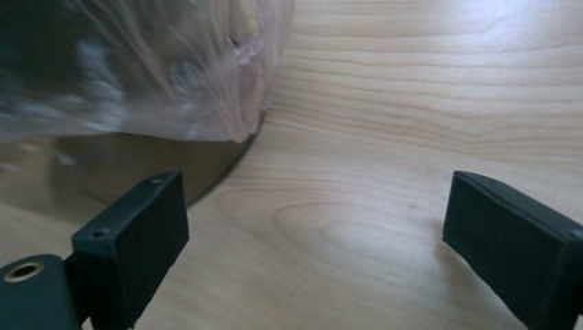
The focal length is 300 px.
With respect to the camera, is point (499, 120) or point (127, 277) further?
point (499, 120)

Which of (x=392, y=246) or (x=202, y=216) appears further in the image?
(x=202, y=216)

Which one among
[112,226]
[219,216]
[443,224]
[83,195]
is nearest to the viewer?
[112,226]

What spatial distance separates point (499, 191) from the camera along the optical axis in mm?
72

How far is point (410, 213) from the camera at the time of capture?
0.376 feet

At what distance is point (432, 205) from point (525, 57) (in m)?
0.085

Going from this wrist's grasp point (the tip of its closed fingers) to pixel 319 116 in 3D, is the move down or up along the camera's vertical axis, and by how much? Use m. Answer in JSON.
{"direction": "up", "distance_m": 0.031}

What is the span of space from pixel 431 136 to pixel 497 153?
0.082ft

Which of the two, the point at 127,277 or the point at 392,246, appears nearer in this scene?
the point at 127,277

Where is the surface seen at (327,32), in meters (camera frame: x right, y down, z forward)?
(0.022, -0.079, 0.179)

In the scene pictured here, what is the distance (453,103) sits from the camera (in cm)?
13.3

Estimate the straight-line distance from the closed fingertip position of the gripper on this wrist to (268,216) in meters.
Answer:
0.030

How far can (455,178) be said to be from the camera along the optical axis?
8.4 centimetres

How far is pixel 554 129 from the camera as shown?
0.115 meters

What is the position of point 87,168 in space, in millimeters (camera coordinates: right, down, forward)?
(-123, 2, 179)

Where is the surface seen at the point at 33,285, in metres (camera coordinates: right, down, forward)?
(-0.045, 0.021, 0.052)

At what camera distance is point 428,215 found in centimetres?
11.3

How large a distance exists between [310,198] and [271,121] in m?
0.050

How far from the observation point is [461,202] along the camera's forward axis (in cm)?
8.2

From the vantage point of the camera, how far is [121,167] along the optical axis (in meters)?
0.171

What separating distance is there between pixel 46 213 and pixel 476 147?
224 mm

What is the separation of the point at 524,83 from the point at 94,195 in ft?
0.725

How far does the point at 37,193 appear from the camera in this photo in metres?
0.180

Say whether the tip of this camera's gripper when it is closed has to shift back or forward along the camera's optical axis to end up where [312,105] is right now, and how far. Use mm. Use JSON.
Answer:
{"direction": "forward", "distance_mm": 42}

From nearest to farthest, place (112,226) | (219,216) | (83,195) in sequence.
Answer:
(112,226) < (219,216) < (83,195)

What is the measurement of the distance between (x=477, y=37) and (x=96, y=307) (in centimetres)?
18.3

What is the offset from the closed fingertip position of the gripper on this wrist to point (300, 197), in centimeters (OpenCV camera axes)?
(-0.5, 0.8, 1.8)
